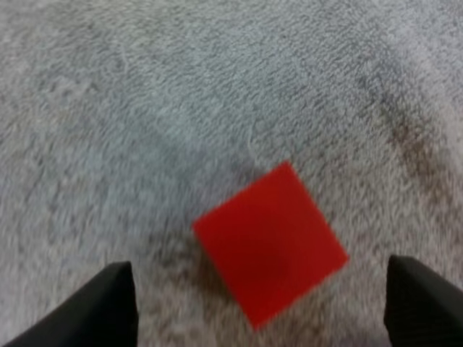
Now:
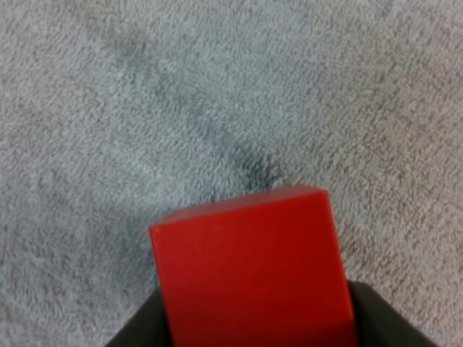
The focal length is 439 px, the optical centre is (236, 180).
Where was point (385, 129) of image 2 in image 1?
out of view
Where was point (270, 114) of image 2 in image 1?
out of view
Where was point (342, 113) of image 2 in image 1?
out of view
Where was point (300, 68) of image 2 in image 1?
out of view
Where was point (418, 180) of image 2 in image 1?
out of view
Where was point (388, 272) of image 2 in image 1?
out of view
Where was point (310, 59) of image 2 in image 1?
out of view
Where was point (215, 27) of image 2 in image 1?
out of view
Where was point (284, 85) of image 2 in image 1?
out of view
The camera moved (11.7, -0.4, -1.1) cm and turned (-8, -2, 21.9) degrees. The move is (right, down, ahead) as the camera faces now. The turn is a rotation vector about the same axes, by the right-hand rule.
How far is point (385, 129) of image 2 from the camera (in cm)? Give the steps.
Same point in image 1: out of view, so can't triangulate
Estimated depth ≈ 19.7 cm
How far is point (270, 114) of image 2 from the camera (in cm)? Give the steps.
Same point in image 1: out of view, so can't triangulate
Estimated depth ≈ 19.3 cm
